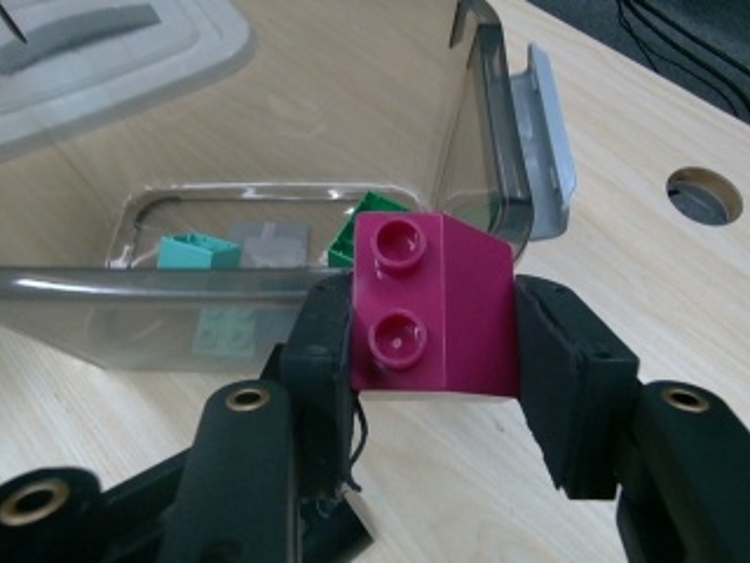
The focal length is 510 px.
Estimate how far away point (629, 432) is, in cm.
7.3
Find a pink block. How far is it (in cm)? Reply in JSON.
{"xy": [439, 308], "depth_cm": 8.9}
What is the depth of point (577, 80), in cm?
39.4
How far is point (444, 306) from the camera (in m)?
0.09
